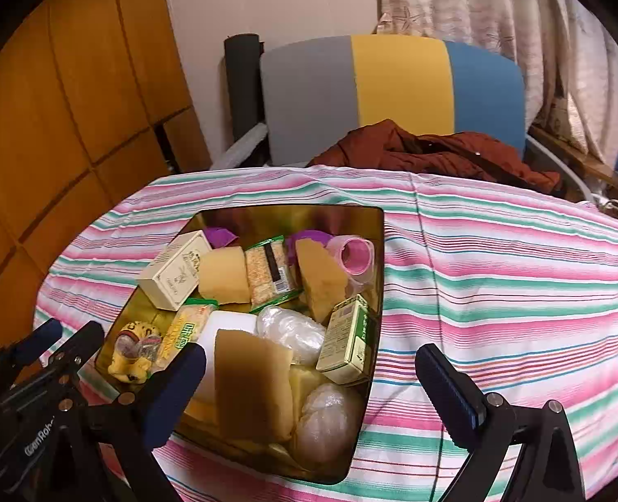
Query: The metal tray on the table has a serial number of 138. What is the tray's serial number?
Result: It is 138.
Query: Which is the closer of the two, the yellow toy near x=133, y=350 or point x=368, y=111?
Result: The yellow toy near x=133, y=350.
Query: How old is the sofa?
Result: The photo doesn't show how old it is.
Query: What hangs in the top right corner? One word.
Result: Curtain
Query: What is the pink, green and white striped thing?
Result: It is a tablecloth.
